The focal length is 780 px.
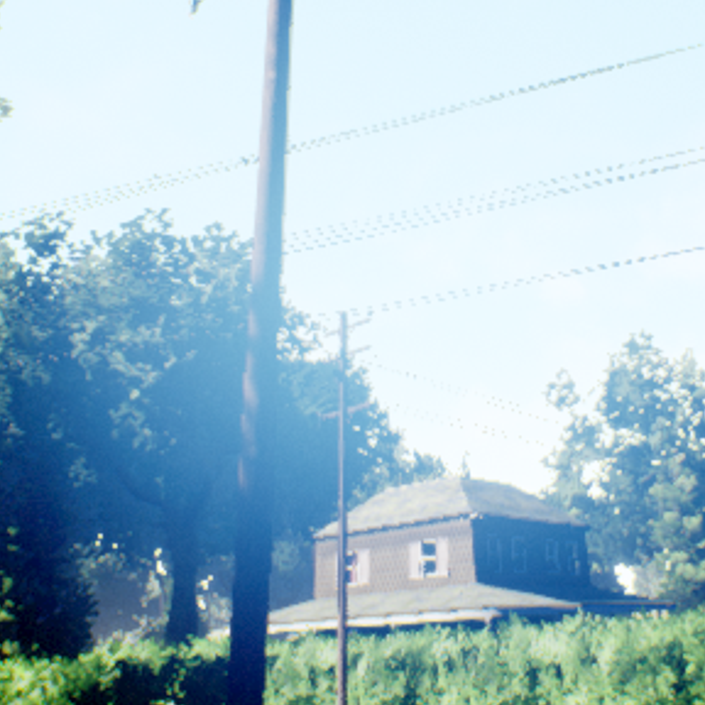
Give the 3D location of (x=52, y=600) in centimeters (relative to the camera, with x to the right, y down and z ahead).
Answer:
(-2141, 1755, 6323)

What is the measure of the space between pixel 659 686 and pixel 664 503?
65.9m

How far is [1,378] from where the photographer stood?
63273 millimetres

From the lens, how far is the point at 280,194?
6.12m

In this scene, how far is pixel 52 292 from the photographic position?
78.2 meters

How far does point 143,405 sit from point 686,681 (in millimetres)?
49346

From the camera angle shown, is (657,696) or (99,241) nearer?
(657,696)

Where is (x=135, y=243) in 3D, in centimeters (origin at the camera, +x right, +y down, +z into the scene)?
(-1763, -941, 6668)

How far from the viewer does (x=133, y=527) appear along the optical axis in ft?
263

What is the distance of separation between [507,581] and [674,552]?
43827 mm

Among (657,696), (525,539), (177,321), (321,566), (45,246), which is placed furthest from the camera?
(45,246)

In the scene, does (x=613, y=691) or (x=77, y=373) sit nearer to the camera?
(x=613, y=691)

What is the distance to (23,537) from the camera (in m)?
64.2

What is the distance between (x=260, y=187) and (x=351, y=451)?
187 feet

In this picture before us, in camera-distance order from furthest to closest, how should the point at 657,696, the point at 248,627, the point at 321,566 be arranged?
the point at 321,566 > the point at 657,696 > the point at 248,627

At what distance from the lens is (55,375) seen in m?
65.2

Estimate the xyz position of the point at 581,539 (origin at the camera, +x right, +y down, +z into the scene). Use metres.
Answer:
(12.50, 9.86, 42.80)

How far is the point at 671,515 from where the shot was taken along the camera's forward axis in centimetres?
7572

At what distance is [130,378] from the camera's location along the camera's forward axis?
63161 mm

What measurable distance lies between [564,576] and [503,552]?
17.5 feet

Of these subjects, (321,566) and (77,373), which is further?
(77,373)

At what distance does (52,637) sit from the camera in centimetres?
6309

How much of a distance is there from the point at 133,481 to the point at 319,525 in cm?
1549
